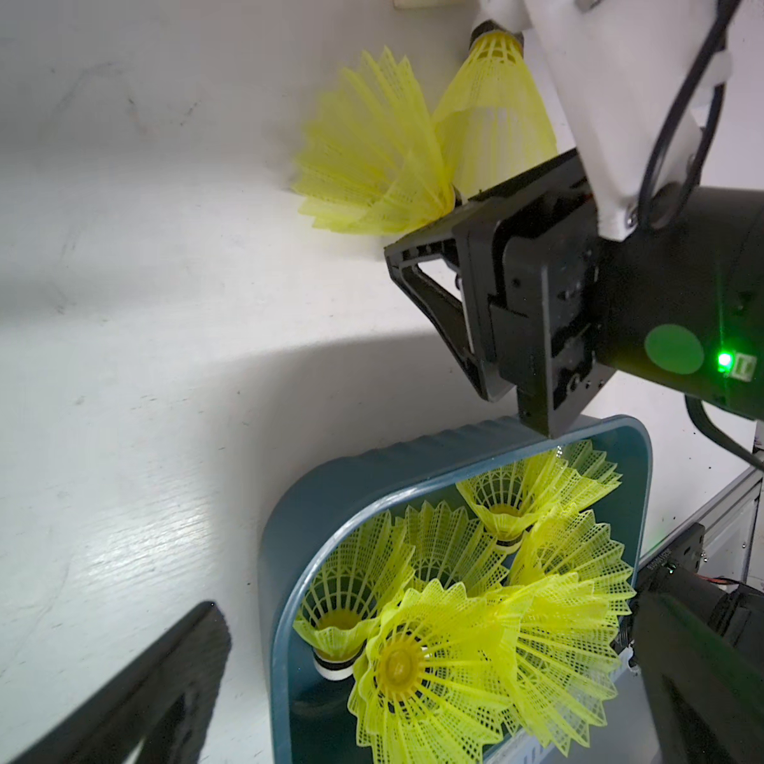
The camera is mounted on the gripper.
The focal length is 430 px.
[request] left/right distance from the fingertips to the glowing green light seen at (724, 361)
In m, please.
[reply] right 0.071 m
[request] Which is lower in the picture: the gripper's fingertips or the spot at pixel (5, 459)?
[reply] the gripper's fingertips
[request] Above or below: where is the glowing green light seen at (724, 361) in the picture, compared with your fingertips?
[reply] above
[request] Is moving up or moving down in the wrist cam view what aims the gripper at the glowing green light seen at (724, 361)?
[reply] up
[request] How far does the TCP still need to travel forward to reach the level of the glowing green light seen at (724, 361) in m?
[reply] 0.034 m
